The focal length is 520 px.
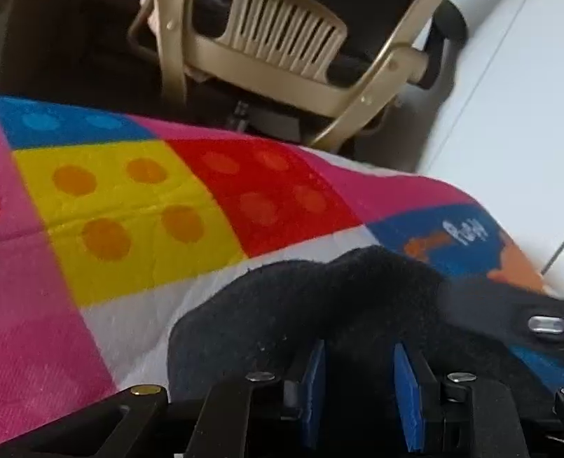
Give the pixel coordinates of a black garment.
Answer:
(352, 294)

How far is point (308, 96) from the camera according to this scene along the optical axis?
83.6cm

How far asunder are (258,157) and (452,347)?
0.223m

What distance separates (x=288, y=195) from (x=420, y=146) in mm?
692

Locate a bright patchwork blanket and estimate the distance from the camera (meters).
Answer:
(2, 258), 0.191 meters

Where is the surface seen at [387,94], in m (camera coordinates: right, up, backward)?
(0.174, 0.226, -0.851)

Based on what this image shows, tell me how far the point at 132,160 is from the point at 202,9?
2.061ft

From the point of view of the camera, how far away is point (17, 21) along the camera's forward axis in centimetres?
108.6

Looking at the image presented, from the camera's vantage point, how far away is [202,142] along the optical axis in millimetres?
316

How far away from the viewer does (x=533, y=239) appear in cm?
59.5

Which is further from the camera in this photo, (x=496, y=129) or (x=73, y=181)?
(x=496, y=129)

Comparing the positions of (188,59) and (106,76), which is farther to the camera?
(106,76)

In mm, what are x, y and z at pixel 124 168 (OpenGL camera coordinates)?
(-82, 31, -263)

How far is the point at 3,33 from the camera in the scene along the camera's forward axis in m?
1.050

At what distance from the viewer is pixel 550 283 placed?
0.549 m

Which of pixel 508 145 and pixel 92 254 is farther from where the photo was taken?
pixel 508 145

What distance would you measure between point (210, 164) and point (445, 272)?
157 millimetres

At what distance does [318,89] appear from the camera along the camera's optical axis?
832 mm

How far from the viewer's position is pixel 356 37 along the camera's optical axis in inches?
33.55
